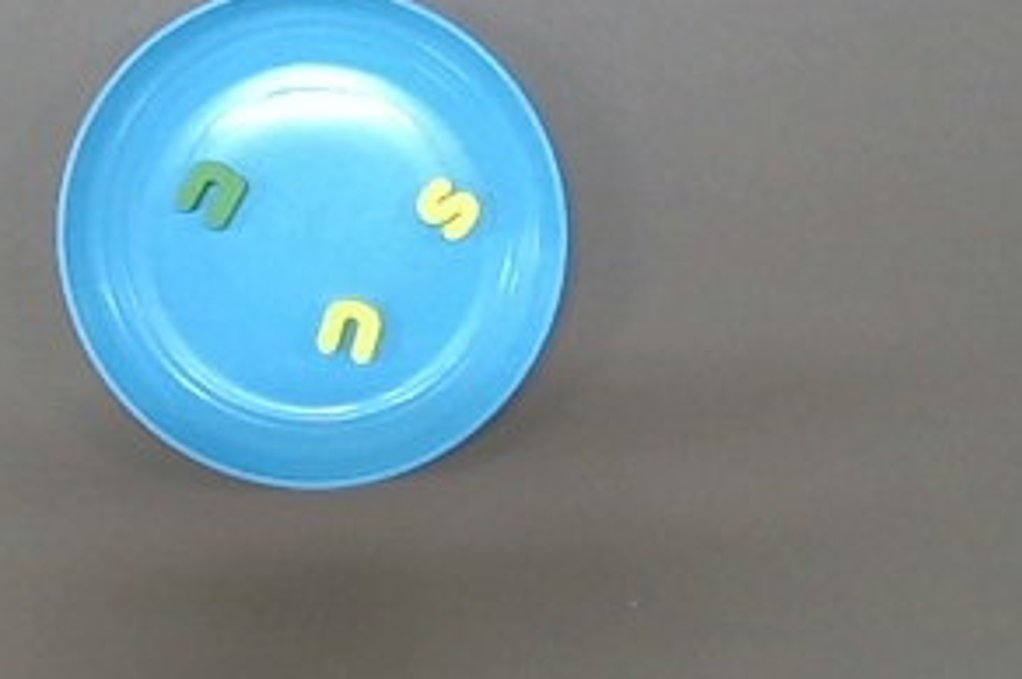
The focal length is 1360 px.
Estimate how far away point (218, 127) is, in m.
0.545
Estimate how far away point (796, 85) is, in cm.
54.4
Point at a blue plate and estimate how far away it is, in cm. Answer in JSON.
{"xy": [306, 89], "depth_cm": 54.3}
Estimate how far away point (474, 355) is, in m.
0.542
